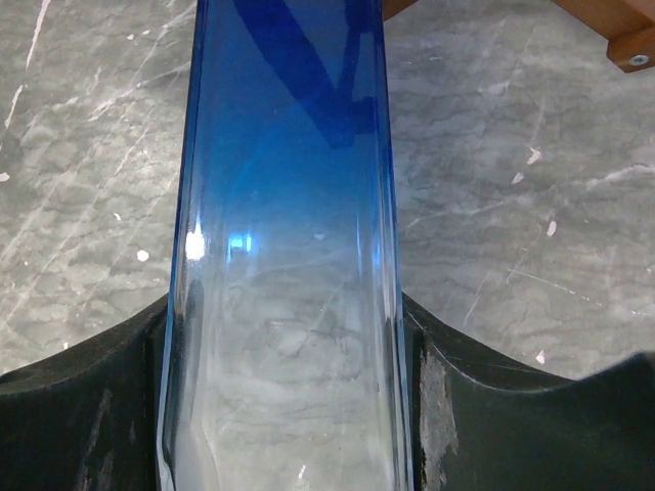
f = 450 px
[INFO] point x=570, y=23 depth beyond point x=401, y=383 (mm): 151
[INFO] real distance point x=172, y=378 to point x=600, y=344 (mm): 211
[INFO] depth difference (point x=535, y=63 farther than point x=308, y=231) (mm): 138
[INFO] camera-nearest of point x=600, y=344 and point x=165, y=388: point x=165, y=388
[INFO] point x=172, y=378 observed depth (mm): 107
